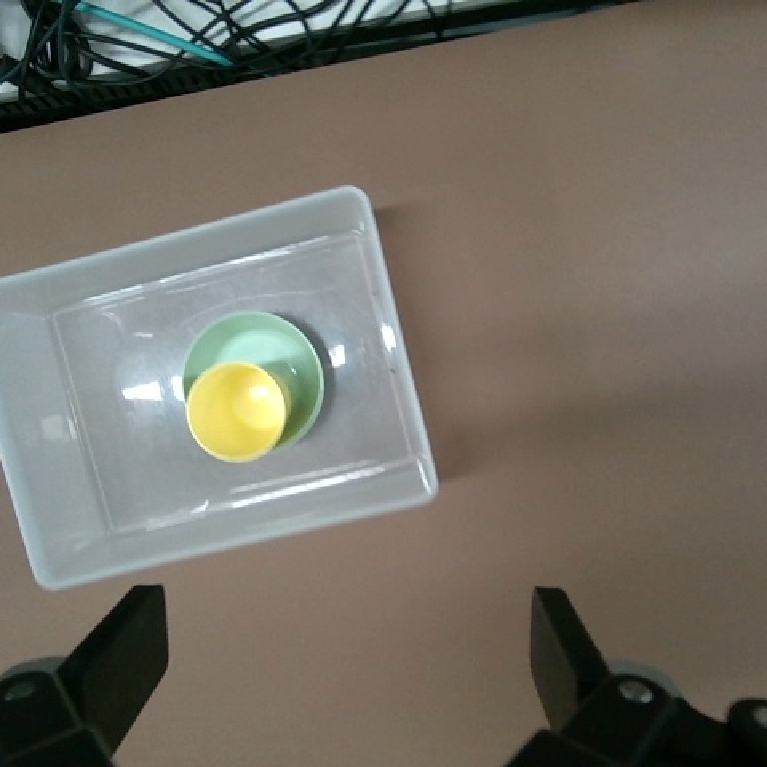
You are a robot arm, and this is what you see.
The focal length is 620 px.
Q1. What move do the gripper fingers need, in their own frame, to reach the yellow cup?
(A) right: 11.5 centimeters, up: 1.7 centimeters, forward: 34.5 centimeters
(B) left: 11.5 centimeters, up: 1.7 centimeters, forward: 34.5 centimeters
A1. (B) left: 11.5 centimeters, up: 1.7 centimeters, forward: 34.5 centimeters

